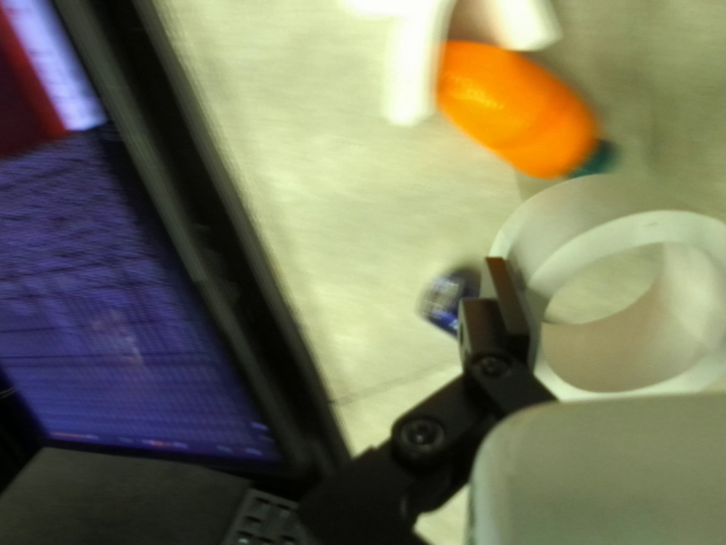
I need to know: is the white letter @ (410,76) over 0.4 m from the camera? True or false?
false
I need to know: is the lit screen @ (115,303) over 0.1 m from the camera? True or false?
true
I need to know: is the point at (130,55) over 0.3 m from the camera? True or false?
false
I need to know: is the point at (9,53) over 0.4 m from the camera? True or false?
false
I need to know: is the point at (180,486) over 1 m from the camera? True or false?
false
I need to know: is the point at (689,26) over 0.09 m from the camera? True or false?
true
